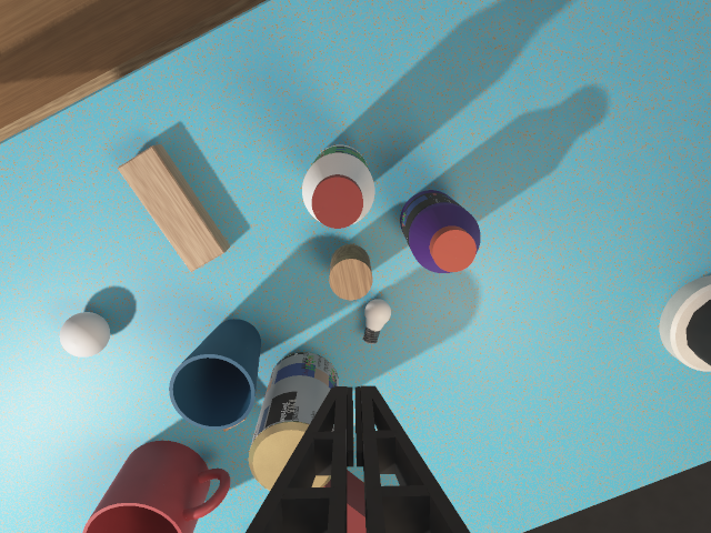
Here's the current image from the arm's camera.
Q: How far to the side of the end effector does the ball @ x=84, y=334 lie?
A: left 22.7 cm
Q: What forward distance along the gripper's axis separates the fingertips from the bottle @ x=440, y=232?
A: approximately 20.5 cm
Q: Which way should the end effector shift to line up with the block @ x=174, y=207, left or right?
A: left
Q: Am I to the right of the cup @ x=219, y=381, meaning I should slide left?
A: yes
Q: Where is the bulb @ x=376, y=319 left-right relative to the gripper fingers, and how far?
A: right 2.2 cm
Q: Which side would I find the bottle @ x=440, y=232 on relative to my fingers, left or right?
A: right
